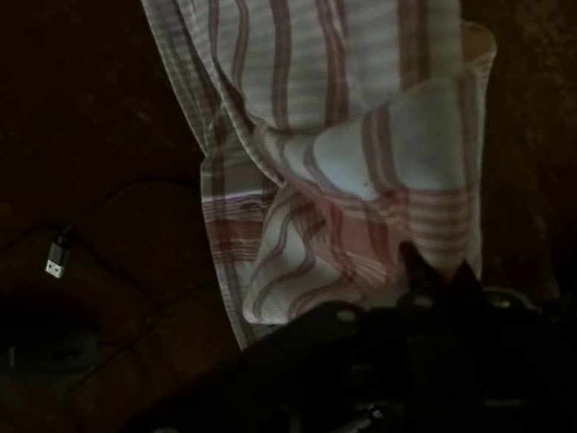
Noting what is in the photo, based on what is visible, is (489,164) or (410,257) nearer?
(410,257)

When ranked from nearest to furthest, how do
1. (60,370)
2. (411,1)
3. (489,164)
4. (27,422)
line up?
(411,1), (489,164), (60,370), (27,422)

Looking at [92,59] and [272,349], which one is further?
[92,59]

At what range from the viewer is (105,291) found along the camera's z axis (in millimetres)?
454

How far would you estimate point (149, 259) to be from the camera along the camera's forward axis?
44.2 centimetres

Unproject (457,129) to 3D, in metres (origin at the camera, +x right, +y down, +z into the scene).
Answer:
(0.045, -0.023, 0.143)

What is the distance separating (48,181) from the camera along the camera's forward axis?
406 mm

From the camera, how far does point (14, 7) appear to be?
1.152 feet

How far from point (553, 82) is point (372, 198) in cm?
29.5

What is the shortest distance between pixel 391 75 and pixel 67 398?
46.7 cm

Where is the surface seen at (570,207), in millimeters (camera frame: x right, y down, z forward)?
(236, -7, 445)

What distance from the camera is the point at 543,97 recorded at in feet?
1.304

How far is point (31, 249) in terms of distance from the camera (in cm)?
43.2

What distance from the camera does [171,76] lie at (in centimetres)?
37.0

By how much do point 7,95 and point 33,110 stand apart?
0.056ft

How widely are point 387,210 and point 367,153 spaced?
0.063 ft

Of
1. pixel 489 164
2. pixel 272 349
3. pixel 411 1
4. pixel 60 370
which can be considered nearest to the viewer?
pixel 272 349

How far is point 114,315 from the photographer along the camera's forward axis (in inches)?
18.31

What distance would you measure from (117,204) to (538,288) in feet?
1.199

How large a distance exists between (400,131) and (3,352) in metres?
0.417

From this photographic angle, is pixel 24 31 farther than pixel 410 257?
Yes

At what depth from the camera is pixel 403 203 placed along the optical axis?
15.9cm

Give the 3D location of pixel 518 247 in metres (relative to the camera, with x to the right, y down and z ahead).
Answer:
(0.198, 0.027, 0.460)
